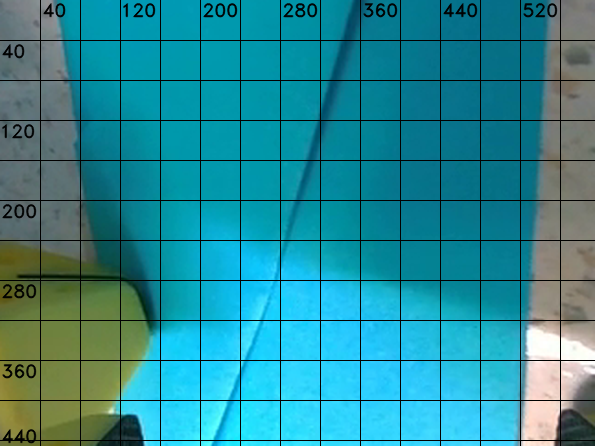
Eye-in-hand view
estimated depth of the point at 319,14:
9.9 centimeters
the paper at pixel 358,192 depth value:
10.4 centimeters
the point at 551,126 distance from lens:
8.3 centimeters
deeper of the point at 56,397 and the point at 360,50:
the point at 56,397
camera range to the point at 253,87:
11.1 centimeters
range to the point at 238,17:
10.9 centimeters
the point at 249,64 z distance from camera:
11.0 centimeters
